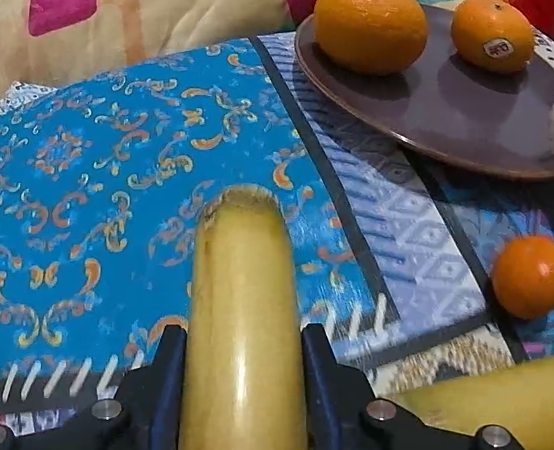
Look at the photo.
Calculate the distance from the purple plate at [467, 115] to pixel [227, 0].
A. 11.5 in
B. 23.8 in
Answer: A
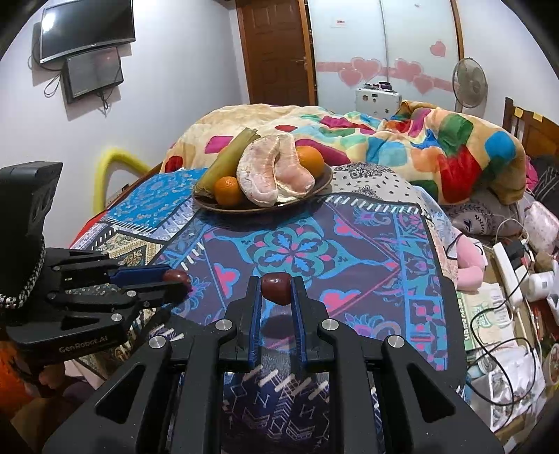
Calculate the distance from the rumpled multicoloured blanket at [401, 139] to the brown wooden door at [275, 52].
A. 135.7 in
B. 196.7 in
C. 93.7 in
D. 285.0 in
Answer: C
